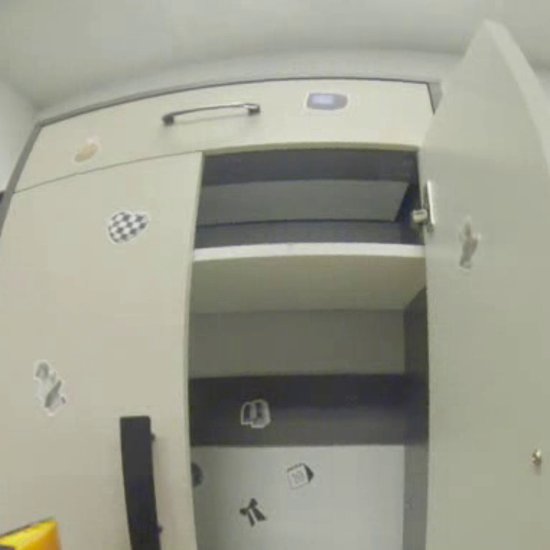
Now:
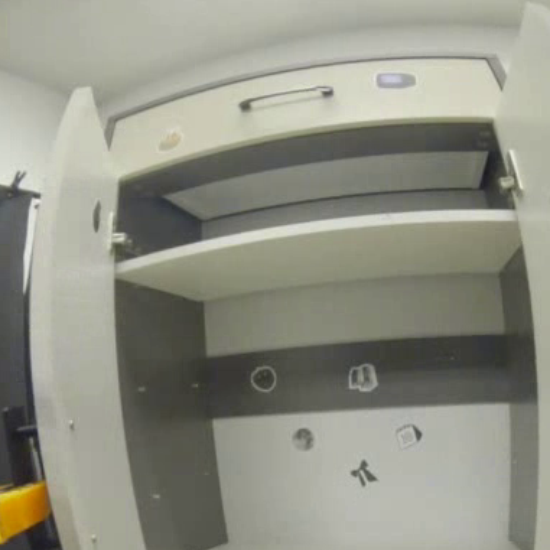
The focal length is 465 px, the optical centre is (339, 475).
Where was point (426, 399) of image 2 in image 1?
[319, 438]
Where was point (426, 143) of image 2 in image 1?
[345, 170]
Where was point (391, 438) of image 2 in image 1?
[282, 477]
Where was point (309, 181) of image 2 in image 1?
[221, 205]
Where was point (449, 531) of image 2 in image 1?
out of view
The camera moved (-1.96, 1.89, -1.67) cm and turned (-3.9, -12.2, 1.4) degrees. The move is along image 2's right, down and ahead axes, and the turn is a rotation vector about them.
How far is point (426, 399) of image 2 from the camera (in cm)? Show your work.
In image 1: (319, 438)
Lens distortion: too large to triangulate
Depth ≈ 71.4 cm
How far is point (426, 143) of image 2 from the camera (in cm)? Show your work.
In image 1: (345, 170)
Lens distortion: too large to triangulate
Depth ≈ 42.6 cm
